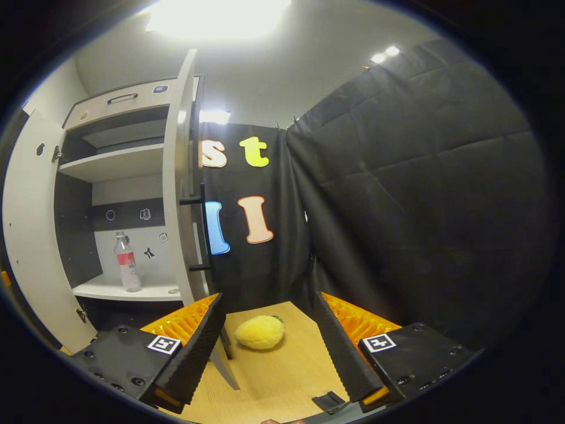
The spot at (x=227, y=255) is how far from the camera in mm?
about 922 millimeters
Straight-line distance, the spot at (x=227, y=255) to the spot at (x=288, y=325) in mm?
about 503 millimeters
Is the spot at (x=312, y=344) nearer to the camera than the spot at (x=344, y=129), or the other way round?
the spot at (x=312, y=344)
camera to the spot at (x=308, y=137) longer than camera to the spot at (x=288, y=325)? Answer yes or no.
yes
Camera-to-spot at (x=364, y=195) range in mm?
about 803 millimeters
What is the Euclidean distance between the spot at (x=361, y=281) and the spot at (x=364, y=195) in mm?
about 474 millimeters
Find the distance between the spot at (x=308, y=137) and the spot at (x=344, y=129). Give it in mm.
about 334 millimeters
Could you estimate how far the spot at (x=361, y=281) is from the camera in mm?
about 821 millimeters
